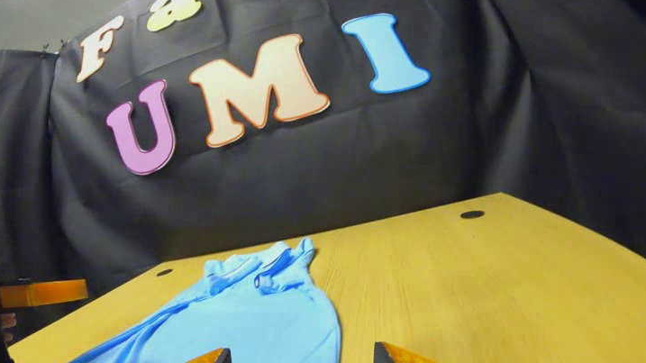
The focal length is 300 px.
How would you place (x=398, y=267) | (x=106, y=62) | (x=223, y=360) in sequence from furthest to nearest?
(x=106, y=62) > (x=398, y=267) > (x=223, y=360)

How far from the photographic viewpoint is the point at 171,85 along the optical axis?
0.80 metres

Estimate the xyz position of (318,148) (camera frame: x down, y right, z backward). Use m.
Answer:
(-0.104, -0.011, -0.783)

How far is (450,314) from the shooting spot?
0.844 feet

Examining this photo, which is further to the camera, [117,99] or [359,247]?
[117,99]

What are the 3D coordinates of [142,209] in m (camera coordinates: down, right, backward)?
(0.087, -0.611, -0.842)

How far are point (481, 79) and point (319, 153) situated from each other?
21.81 inches

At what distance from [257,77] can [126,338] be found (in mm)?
805

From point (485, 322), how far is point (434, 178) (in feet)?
1.88

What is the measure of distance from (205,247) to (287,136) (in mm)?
473

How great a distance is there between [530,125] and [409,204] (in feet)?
1.58

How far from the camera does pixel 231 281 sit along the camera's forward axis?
1.657 feet

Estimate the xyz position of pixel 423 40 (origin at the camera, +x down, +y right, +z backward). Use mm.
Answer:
(-485, 301, -728)

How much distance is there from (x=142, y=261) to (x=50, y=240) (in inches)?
17.61

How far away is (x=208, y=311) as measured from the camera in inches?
15.60

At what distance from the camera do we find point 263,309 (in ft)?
1.23

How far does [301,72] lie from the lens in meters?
0.79

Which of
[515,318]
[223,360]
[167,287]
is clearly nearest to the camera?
[223,360]

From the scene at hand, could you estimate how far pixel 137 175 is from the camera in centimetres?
83.0

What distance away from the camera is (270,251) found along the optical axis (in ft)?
2.21

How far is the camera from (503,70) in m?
0.69

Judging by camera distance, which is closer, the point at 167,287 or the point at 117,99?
the point at 167,287
